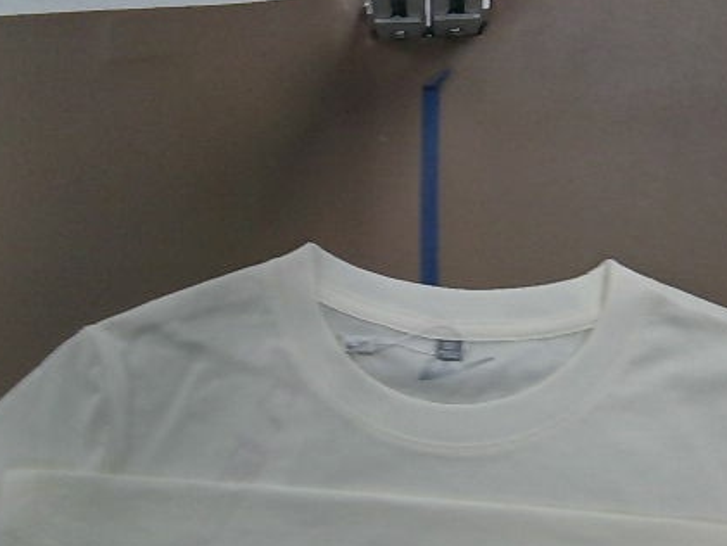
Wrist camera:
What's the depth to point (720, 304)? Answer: 42.6 cm.
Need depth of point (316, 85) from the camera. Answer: 47.0 cm.
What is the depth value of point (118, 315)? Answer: 45.7 cm.
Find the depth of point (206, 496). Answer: 43.3 cm.
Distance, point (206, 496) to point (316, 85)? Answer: 24.0 cm.
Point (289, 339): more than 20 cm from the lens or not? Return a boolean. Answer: True
